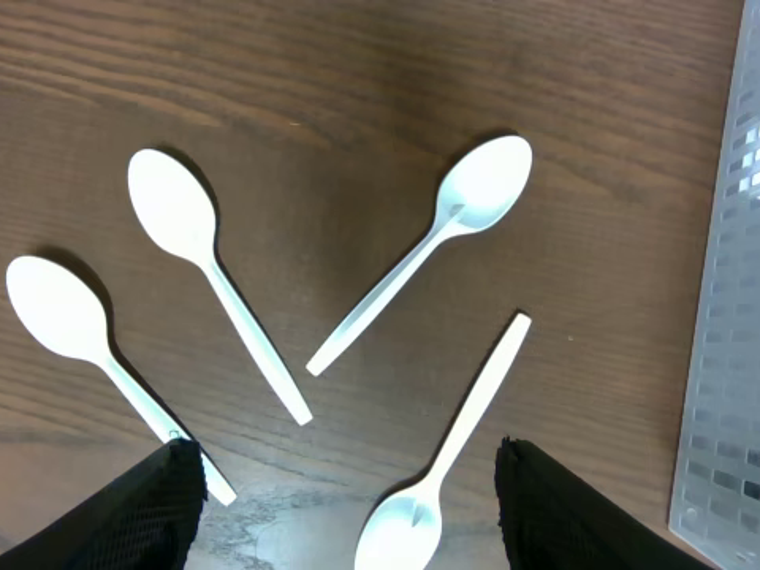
Prompt: sideways move needed to align with the white plastic spoon @ (173,206) (cm)? A rough figure will do.
Response: left by 9 cm

Prompt: Along the tool's pointing axis, how far past the tip is the white plastic spoon @ (173,206) (cm)? A rough figure will do.
Response: roughly 19 cm

Prompt: In this wrist-cam shot, is the handle @ (254,338) on the left or the right side of the fingers?
Response: left

Prompt: would 7 cm of forward travel leave the gripper short of the handle @ (254,338)
Answer yes or no.
Response: yes

